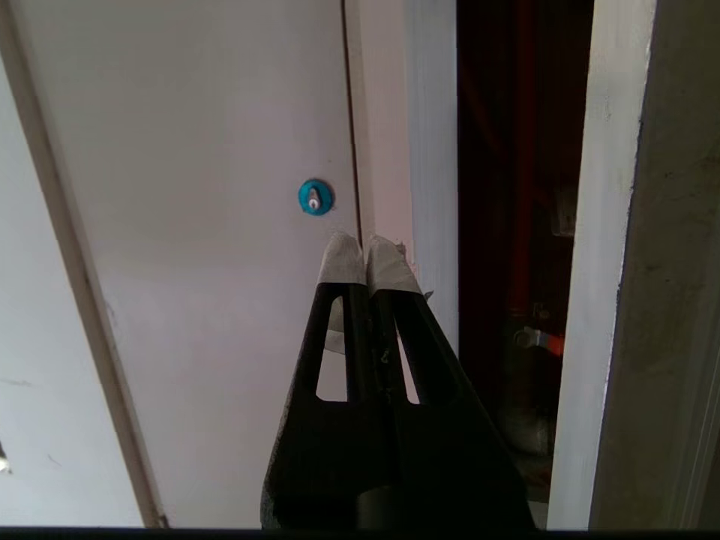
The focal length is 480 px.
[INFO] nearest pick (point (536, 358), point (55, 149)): Point (536, 358).
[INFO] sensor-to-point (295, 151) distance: 0.675m.
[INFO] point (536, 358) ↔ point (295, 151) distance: 0.408m.
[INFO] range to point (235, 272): 0.768m.
